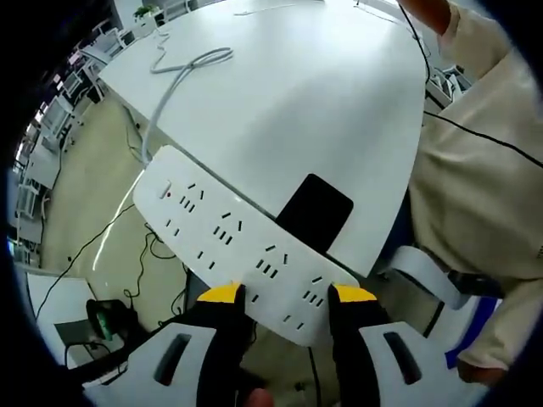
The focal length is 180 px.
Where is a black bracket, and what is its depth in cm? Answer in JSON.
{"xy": [316, 213], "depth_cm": 14.7}
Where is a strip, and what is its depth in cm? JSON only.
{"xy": [238, 242], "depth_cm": 12.7}
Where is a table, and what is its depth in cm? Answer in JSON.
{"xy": [298, 93], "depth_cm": 18.6}
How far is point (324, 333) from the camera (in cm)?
11.2
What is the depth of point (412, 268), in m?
0.233
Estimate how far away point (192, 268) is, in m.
0.123
